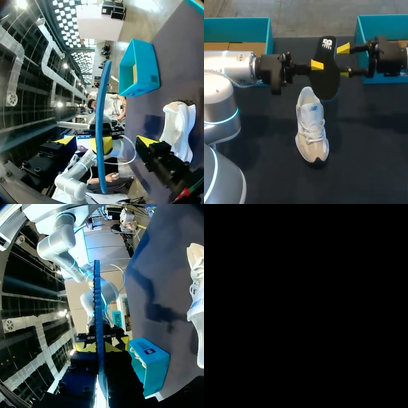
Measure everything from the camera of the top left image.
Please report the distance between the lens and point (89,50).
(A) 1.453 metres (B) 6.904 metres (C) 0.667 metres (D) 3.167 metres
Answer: (B) 6.904 metres
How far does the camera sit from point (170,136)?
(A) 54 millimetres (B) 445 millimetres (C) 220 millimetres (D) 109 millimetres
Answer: (C) 220 millimetres
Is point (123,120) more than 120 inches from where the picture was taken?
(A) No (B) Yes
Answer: (A) No
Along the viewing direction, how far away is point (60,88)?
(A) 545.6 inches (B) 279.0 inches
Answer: (B) 279.0 inches
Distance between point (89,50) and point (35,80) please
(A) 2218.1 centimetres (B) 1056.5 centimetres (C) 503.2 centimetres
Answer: (C) 503.2 centimetres
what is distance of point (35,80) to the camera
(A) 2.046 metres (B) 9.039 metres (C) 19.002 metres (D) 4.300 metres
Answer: (D) 4.300 metres
